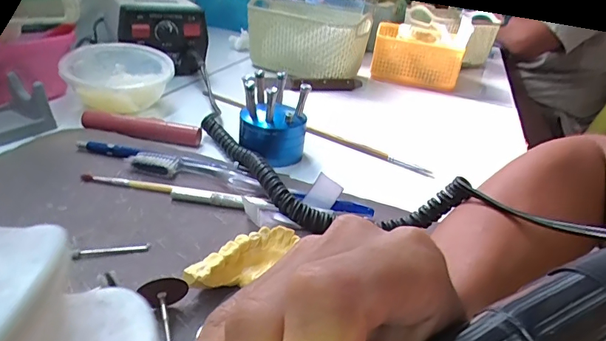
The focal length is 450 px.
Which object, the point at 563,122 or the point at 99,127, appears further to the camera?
the point at 563,122

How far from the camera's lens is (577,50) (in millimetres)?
1079

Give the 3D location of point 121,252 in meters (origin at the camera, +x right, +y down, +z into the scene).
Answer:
(-0.106, 0.048, 0.265)

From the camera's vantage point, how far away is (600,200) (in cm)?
28.8

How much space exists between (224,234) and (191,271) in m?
0.07

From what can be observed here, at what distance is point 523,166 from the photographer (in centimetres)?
30.4

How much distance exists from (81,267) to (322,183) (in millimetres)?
159

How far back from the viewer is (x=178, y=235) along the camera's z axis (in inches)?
11.37

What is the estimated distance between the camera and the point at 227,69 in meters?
0.77

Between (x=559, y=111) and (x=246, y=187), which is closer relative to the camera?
(x=246, y=187)

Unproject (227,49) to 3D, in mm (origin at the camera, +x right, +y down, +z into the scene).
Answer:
(-125, -203, 758)

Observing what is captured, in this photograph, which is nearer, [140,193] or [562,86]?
[140,193]

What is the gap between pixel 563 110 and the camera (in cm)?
125.5

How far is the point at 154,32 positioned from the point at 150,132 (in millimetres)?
186

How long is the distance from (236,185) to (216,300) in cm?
11.9

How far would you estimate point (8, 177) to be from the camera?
334mm

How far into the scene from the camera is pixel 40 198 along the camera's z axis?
31.8cm

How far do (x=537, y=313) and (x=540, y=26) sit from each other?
3.617 feet

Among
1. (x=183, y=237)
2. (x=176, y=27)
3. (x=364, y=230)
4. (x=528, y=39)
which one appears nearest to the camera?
(x=364, y=230)

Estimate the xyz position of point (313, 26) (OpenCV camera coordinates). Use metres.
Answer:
(0.014, -0.184, 0.577)

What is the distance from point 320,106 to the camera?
62.4 centimetres

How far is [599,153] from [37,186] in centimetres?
39.7

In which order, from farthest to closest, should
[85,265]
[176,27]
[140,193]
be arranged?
[176,27] > [140,193] > [85,265]
